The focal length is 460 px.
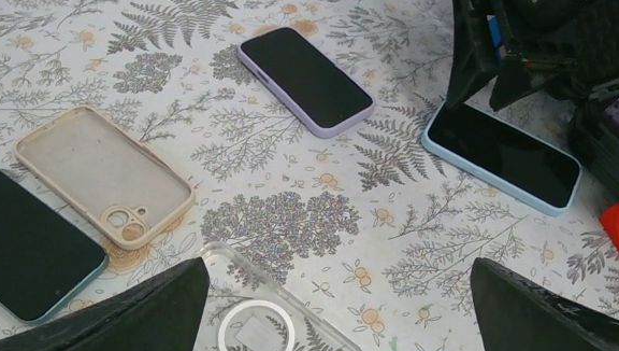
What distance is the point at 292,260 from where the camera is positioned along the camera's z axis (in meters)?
0.368

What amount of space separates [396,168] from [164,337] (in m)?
0.340

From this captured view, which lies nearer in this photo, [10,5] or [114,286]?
[114,286]

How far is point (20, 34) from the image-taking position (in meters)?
0.502

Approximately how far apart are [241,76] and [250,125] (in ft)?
0.221

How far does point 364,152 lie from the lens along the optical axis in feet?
1.449

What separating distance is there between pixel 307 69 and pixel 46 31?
276 millimetres

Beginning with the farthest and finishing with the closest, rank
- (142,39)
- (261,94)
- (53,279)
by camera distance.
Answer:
1. (142,39)
2. (261,94)
3. (53,279)

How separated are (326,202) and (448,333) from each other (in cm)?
14.7

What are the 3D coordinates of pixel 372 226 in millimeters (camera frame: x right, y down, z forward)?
(54, 44, 392)

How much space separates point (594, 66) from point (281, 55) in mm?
316

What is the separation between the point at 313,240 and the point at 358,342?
0.298ft

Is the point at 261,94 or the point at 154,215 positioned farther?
the point at 261,94

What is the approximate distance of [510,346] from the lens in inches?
4.15

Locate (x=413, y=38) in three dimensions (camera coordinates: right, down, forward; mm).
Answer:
(124, -161, 553)

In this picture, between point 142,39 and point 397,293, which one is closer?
point 397,293

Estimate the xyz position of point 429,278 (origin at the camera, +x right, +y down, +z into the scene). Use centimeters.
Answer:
(9.8, 8.4, 36.7)

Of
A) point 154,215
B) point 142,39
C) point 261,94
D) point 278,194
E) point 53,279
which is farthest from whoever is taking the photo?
point 142,39

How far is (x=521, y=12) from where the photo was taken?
0.363 meters

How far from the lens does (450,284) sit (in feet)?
1.195

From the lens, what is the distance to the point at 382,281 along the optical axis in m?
0.362

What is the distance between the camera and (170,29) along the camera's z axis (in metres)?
0.527

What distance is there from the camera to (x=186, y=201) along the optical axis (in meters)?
0.385
